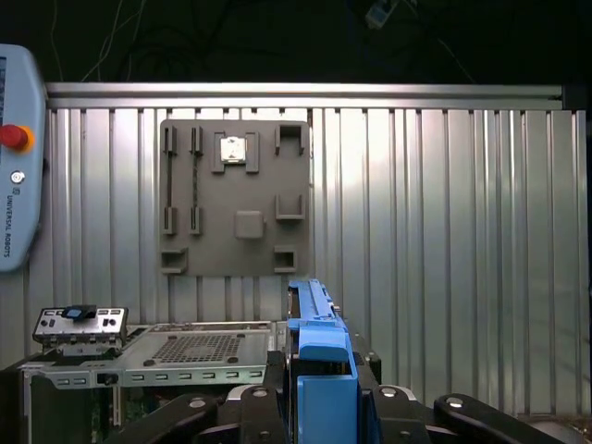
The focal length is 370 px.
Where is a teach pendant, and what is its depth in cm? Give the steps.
Position in the image: (17, 157)
Edge pixels: (23, 47), (23, 264)
Apparent size = 264 - 47 = 217 px
Physical size ~ 28.3 cm
Distance = focal length * physical size / apparent size = 370 * 28.3 / 217 = 48.3 cm
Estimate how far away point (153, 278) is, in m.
0.512
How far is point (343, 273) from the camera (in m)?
0.527
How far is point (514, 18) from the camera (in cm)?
140.4
